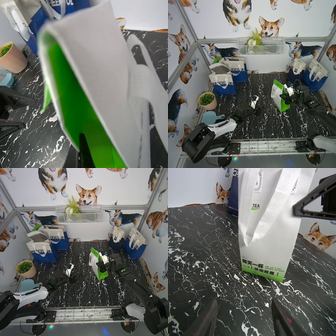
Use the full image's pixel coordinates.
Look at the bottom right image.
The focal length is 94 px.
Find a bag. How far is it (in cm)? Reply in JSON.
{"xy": [268, 249], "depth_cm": 20.6}
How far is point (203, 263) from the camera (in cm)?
26.7
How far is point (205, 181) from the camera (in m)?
0.469
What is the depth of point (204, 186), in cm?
47.7
